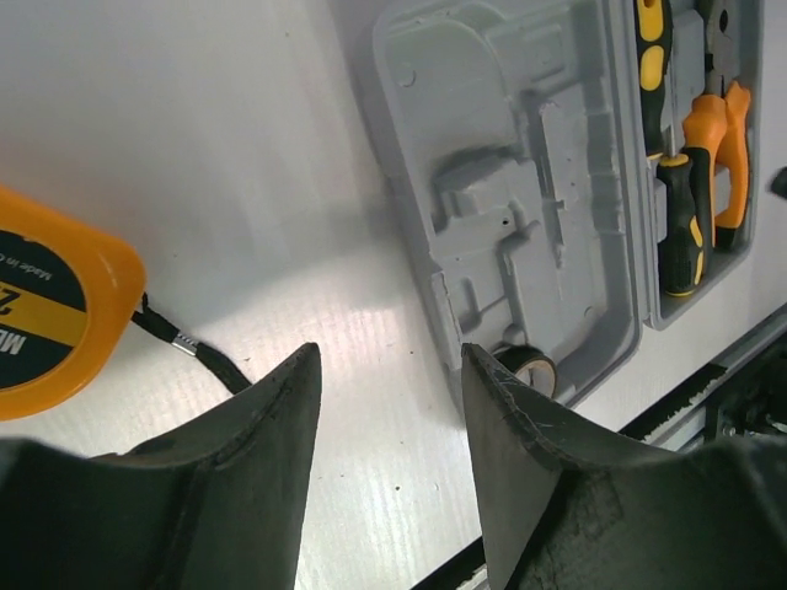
When rendering a z-buffer whose values increase with distance from the camera, which has the smaller value, the tape measure at pixel (71, 282) or the screwdriver at pixel (681, 257)? -> the tape measure
In image terms, which way, right or left, should the gripper shift to go from the tape measure at pixel (71, 282) over to the screwdriver at pixel (681, 257)? -> right
If grasping right here misses the screwdriver at pixel (681, 257), should the retry be further to the right or left in the camera view? -> right
For a person standing where the camera is and facing the same way, which hand, left or right, is farther from the tape measure at pixel (71, 282)? -> right
